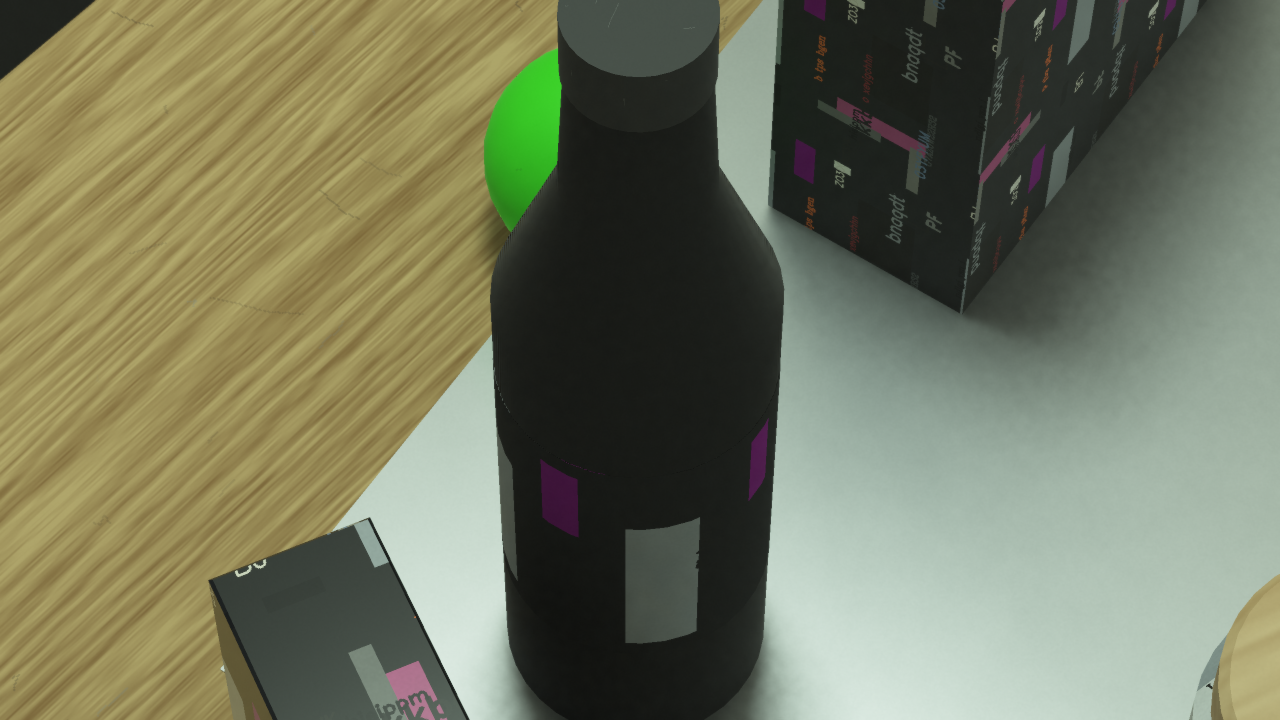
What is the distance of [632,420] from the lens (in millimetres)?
782

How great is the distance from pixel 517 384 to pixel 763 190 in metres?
0.20

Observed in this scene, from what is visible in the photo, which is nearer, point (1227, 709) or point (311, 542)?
point (1227, 709)

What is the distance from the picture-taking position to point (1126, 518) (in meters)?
0.93

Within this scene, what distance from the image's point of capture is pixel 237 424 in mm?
943

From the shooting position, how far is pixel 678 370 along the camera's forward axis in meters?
0.78

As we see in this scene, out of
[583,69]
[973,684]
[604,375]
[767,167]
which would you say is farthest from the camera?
[767,167]

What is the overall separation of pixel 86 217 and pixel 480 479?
12.6cm

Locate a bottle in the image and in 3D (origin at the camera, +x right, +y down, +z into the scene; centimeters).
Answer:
[636, 383], at (-0.1, 0.5, 77.6)

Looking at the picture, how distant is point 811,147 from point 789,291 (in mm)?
39

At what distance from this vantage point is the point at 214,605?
0.82m

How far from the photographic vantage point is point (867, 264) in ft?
3.18

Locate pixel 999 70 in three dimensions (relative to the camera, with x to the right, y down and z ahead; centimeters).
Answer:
(8.1, -6.5, 88.0)

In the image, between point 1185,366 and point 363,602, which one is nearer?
point 363,602

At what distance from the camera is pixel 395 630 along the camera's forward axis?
807 mm

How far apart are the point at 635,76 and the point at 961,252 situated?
242 millimetres

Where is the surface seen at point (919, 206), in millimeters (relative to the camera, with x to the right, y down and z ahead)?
(67, -37, 935)

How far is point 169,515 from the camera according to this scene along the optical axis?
929mm
